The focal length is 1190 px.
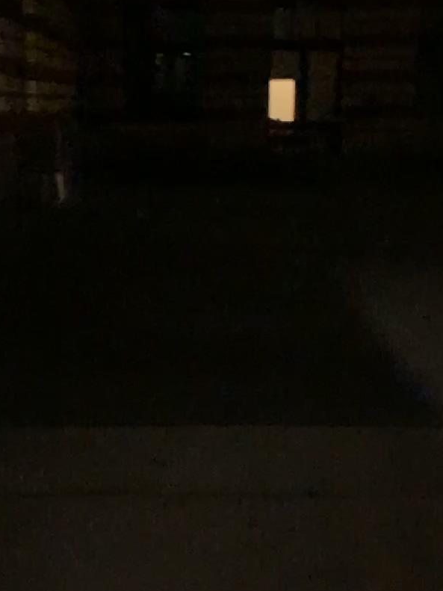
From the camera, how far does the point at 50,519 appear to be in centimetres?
372

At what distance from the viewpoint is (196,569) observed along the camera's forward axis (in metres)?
3.39

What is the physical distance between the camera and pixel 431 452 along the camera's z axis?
4.38 meters

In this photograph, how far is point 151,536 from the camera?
3609mm
